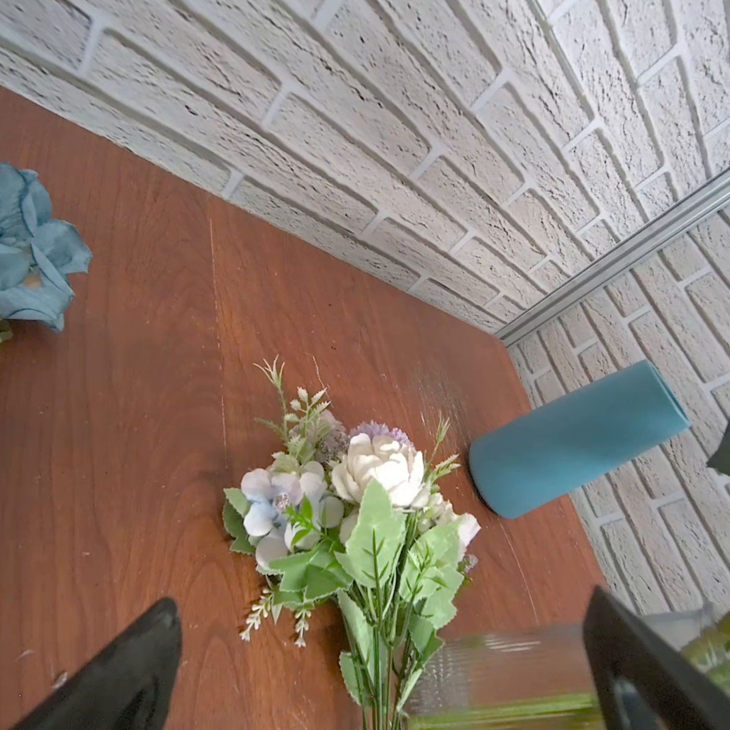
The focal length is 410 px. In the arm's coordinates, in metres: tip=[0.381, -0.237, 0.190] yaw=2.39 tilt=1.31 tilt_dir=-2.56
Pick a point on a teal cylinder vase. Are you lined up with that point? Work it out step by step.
Teal cylinder vase: pixel (587, 432)
Where the gripper would land if it went straight down: (129, 711)
Offset right in the image ~ 0.306 m
Offset up in the image ~ 0.216 m
Image right, in the arm's axes = (cos(yaw), sin(yaw)) = (cos(2.39), sin(2.39)) = (-0.731, 0.683)
Image up, in the arm's axes = (-sin(yaw), cos(yaw)) = (-0.683, -0.731)
Move = offset right * image right + offset up * image up = 0.306 * (-0.731, 0.683) + 0.216 * (-0.683, -0.731) = (-0.371, 0.051) m
Target = tip + move = (0.381, -0.237) + (-0.371, 0.051) = (0.010, -0.186) m
Length of the move = sqrt((-0.371)**2 + 0.051**2) = 0.374 m
Lined up (within 0.02 m)? 0.374 >= 0.02, so no
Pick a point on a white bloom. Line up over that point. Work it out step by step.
White bloom: pixel (381, 460)
Where the gripper would land if it went straight down: (129, 711)
Offset right in the image ~ 0.063 m
Offset up in the image ~ 0.101 m
Image right, in the arm's axes = (cos(yaw), sin(yaw)) = (cos(2.39), sin(2.39)) = (-0.731, 0.683)
Image up, in the arm's axes = (-sin(yaw), cos(yaw)) = (-0.683, -0.731)
Move = offset right * image right + offset up * image up = 0.063 * (-0.731, 0.683) + 0.101 * (-0.683, -0.731) = (-0.115, -0.031) m
Target = tip + move = (0.381, -0.237) + (-0.115, -0.031) = (0.266, -0.268) m
Length of the move = sqrt((-0.115)**2 + (-0.031)**2) = 0.119 m
Lined up to begin with (within 0.02 m)? 0.119 >= 0.02, so no
